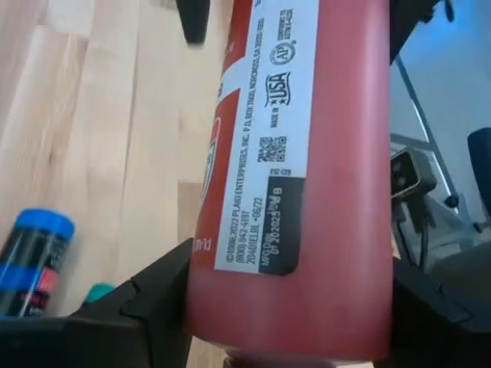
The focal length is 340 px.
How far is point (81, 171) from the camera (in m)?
0.258
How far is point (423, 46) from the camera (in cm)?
271.5
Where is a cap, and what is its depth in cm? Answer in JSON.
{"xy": [46, 219], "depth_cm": 20.3}
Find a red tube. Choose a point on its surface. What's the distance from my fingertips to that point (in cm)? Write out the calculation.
Where the fingertips would meet: pixel (282, 249), depth: about 11.0 cm
Red tube: pixel (293, 310), depth: about 6.3 cm
Ahead = object depth - fingertip depth = 6.3 - 11.0 = -4.7 cm
Right of the fingertips: about -0.2 cm
Down from the fingertips: about 0.3 cm
Distance = sqrt(ahead^2 + right^2 + down^2) = sqrt((-4.7)^2 + (-0.2)^2 + 0.3^2) = 4.7 cm
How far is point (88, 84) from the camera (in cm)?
29.7
